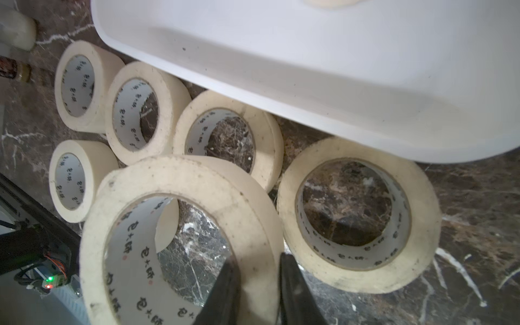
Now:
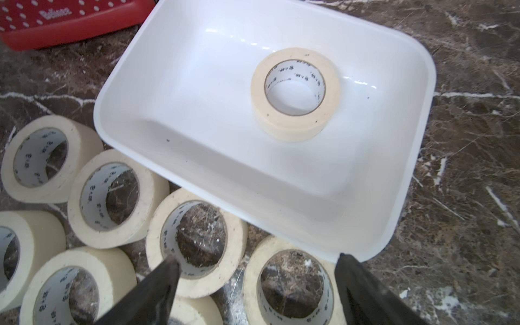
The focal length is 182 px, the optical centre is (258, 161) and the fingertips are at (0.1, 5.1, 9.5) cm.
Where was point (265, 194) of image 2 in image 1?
[306, 94]
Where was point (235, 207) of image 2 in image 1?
[263, 97]
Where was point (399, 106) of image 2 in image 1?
out of view
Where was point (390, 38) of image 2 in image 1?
out of view
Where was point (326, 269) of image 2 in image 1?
[399, 182]
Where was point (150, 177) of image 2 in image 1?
[166, 89]
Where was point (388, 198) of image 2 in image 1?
out of view
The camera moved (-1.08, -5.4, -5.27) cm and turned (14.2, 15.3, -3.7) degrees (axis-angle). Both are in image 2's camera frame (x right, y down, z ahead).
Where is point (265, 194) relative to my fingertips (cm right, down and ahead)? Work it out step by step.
Match in image 1: (306, 94)
Lens distortion: small, but non-square pixels can throw off triangulation
Estimated depth ~ 24.7 cm
Right of the camera ~ 0.9 cm
Down from the camera ~ 4.1 cm
From the fingertips = (right, down, depth) - fingertips = (0.9, 4.1, 24.7) - (0.1, 5.1, 9.5) = (0.8, -1.0, 15.2) cm
Is that point where the fingertips would close? no
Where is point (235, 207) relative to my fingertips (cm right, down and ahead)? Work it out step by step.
Match in image 1: (263, 97)
Lens distortion: small, but non-square pixels can throw off triangulation
Estimated depth ~ 17.8 cm
Right of the camera ~ -2.3 cm
Down from the camera ~ 4.2 cm
From the fingertips = (right, down, depth) - fingertips = (-2.3, 4.2, 17.8) - (0.1, 5.1, 9.5) = (-2.4, -0.9, 8.3) cm
Is that point where the fingertips would close? no
